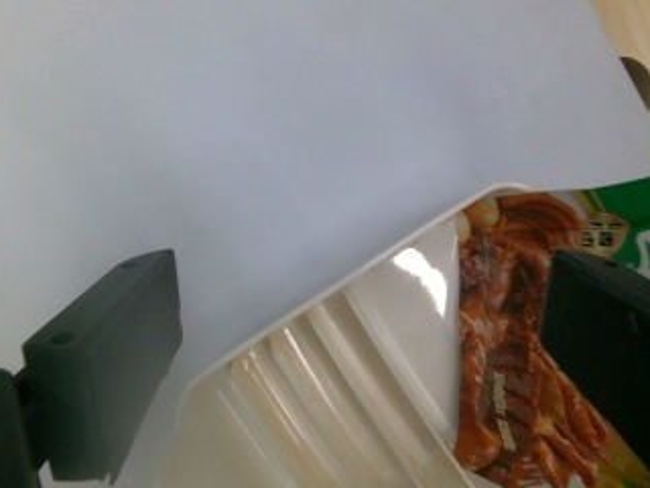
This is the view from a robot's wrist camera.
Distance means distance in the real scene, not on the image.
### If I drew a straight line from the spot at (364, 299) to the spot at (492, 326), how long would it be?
About 75 mm, straight-line.

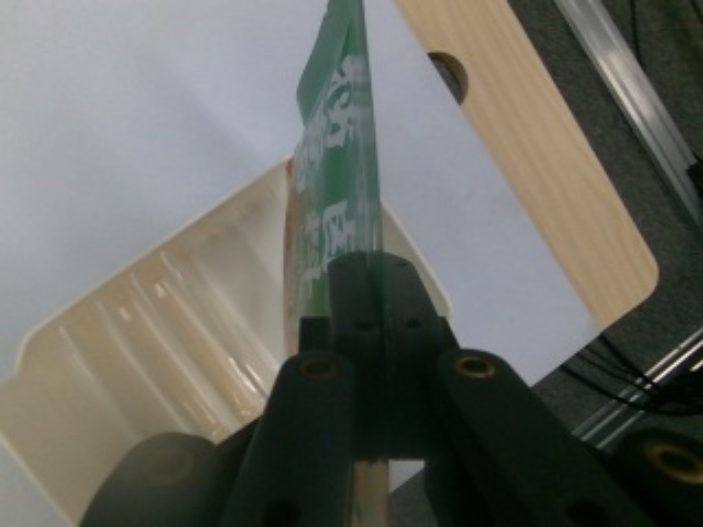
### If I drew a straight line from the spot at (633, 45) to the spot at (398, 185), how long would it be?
About 1097 mm, straight-line.

